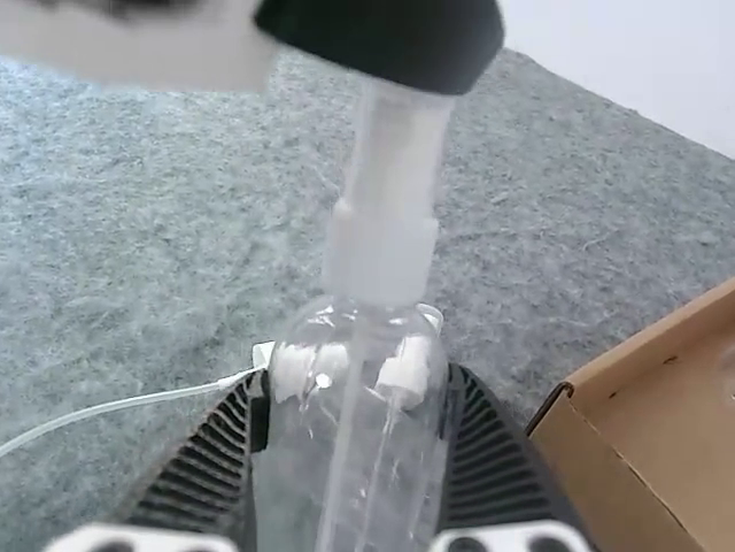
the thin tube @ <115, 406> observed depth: 209 mm
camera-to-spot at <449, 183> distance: 331 mm
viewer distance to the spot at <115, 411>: 208 mm
